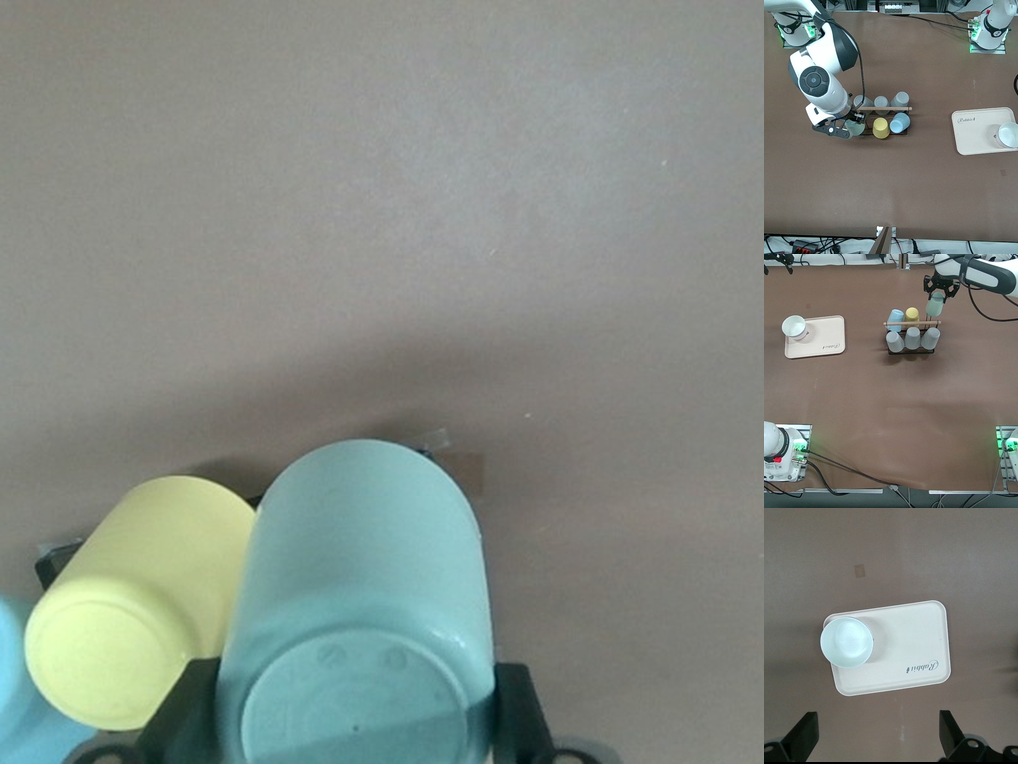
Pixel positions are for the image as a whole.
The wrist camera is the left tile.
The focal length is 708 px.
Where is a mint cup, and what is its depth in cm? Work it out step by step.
Position in the image: (352, 638)
Opposite edges: (230, 628), (493, 653)
Size in pixels = sqrt((493 - 230)^2 + (653 - 628)^2) = 264 px
Physical size ≈ 5.3 cm
Distance from the camera = focal length * physical size / size in pixels = 708 * 5.3 / 264 = 14.2 cm
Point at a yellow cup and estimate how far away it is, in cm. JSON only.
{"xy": [134, 624], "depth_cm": 22.3}
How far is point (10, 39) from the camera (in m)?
0.329
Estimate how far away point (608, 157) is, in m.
0.334
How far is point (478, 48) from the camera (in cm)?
32.4
